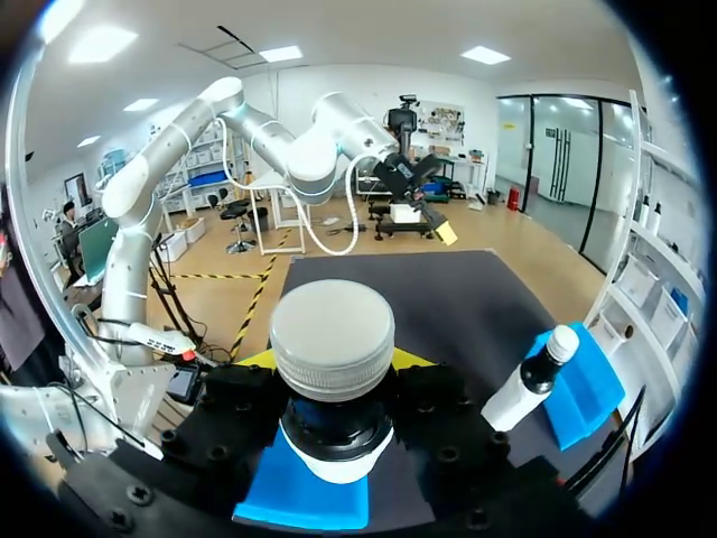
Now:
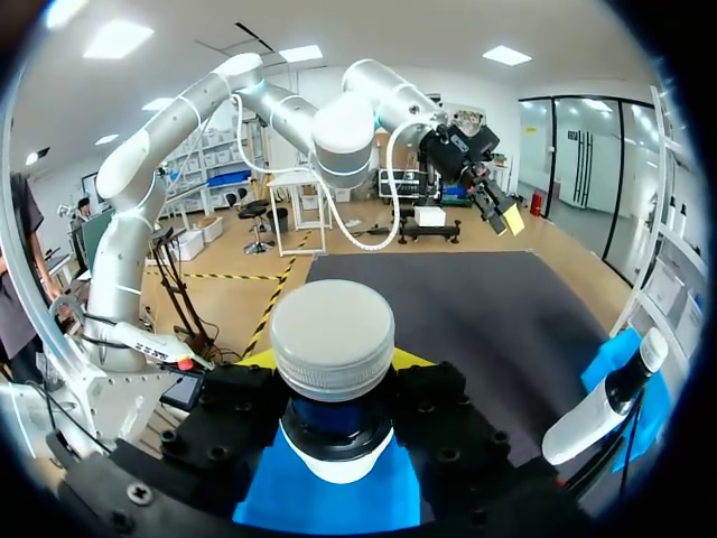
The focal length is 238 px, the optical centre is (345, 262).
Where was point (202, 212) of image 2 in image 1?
[184, 212]
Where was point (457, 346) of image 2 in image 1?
[408, 333]
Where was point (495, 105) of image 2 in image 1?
[473, 103]
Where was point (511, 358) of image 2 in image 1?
[456, 343]
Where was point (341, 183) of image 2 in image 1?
[311, 201]
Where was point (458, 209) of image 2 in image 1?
[435, 204]
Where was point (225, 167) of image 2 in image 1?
[206, 167]
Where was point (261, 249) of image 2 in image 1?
[243, 248]
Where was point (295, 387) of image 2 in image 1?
on the gripper
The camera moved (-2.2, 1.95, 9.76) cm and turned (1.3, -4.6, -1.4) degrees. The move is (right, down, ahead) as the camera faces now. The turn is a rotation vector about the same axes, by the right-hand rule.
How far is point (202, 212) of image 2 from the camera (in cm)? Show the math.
In image 1: (184, 212)
Lens distortion: too large to triangulate
Estimated depth ≈ 383.9 cm
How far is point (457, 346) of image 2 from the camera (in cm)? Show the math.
In image 1: (408, 333)
Lens distortion: too large to triangulate
Estimated depth ≈ 33.3 cm
